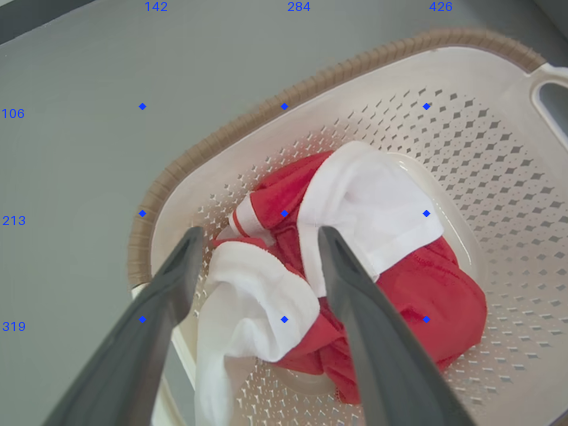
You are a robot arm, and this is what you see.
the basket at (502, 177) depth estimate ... 25cm
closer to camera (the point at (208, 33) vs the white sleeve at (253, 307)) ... The white sleeve at (253, 307)
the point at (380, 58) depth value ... 19cm
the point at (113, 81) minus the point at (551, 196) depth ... 11cm
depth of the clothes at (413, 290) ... 21cm
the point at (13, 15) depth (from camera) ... 33cm
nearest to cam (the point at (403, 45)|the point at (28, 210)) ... The point at (403, 45)
